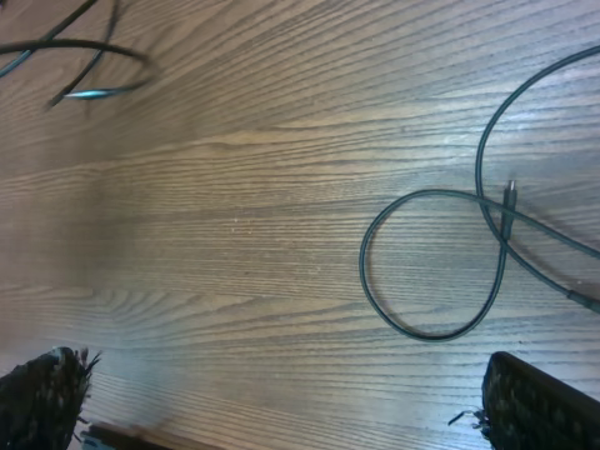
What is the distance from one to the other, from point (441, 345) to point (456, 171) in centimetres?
14.0

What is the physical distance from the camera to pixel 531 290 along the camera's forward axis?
0.967 ft

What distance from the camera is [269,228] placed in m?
0.387

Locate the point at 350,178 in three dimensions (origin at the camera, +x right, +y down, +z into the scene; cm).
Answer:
(4.2, -4.0, 34.3)

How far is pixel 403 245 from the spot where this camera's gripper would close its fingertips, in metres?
0.253

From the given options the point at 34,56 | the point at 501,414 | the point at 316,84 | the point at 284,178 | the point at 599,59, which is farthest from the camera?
the point at 34,56

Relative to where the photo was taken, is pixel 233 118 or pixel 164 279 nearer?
pixel 233 118

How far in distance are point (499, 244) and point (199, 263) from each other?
28.9cm

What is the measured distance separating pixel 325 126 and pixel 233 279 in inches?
7.12

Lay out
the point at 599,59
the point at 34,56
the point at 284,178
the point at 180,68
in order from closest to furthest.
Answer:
1. the point at 599,59
2. the point at 284,178
3. the point at 180,68
4. the point at 34,56

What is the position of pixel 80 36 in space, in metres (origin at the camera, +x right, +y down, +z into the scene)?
(-0.259, -0.222, 0.466)

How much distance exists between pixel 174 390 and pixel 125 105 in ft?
1.113

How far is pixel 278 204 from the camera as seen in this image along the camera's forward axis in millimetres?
379

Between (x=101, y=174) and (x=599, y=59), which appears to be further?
(x=101, y=174)

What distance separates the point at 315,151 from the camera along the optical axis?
0.354m

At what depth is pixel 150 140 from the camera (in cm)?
44.0

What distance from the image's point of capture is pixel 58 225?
54.1cm

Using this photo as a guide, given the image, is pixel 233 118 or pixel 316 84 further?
pixel 233 118

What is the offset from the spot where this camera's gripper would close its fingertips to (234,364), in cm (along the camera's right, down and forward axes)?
(-6.8, 11.5, 33.9)

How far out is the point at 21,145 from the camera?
1.810ft

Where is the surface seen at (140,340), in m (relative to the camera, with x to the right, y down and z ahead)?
(-0.198, 0.144, 0.498)

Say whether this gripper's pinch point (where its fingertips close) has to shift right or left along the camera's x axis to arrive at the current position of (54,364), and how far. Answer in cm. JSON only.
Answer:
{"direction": "left", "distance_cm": 4.8}

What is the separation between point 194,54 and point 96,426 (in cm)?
52.5

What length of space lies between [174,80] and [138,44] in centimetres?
6.5

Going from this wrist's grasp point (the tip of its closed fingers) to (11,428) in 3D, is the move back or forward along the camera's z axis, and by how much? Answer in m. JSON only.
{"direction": "back", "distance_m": 0.026}

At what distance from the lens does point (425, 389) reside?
1.122 feet

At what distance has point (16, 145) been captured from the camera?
0.558m
